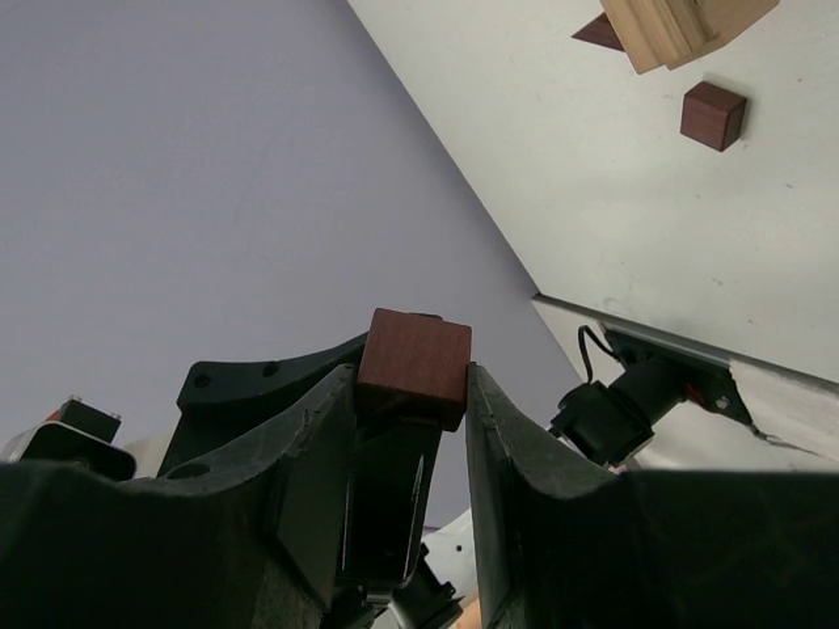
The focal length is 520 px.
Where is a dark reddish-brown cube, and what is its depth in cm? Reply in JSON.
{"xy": [414, 361], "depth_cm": 14.6}
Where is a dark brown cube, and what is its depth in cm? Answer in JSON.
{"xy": [715, 110], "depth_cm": 27.9}
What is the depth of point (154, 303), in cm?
71.0
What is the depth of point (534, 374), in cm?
87.4
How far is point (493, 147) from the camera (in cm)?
58.6
